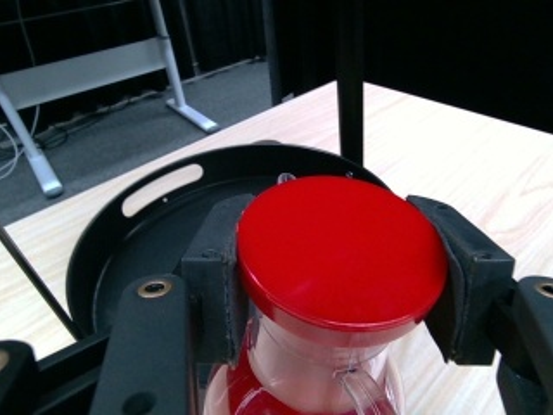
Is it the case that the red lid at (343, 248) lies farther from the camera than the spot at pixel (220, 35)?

Nope

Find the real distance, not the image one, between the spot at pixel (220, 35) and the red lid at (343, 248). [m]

2.649 m

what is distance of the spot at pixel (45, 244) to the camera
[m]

0.358 m

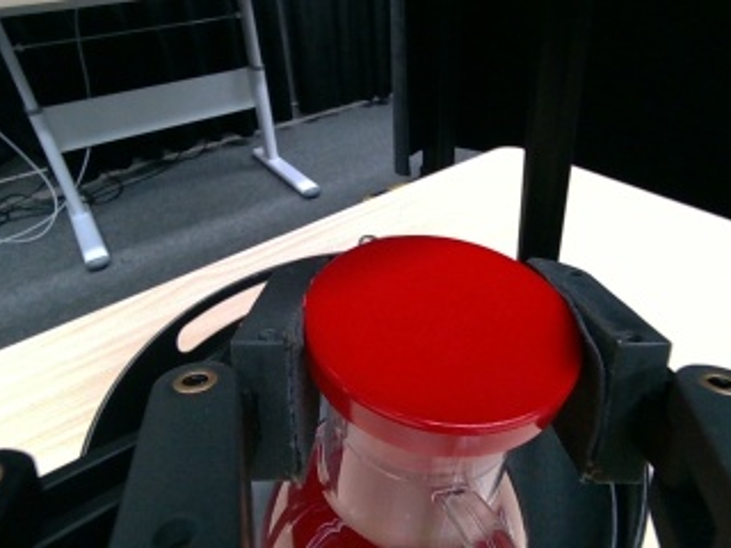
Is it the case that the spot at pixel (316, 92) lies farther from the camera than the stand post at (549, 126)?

Yep

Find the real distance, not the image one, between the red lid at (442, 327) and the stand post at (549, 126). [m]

0.176 m

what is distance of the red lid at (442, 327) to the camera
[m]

0.080 m

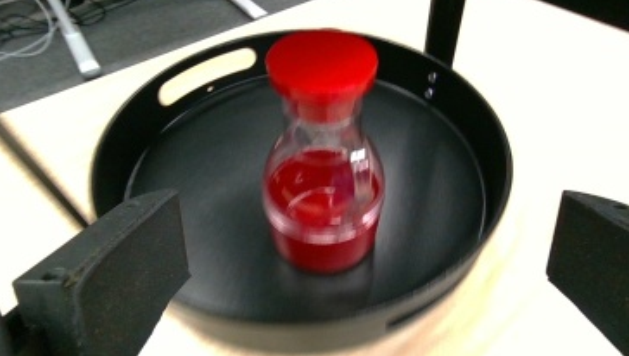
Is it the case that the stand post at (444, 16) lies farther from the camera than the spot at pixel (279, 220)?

Yep

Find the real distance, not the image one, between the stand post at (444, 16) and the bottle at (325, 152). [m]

0.154 m

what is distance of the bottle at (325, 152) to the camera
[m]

0.163 m

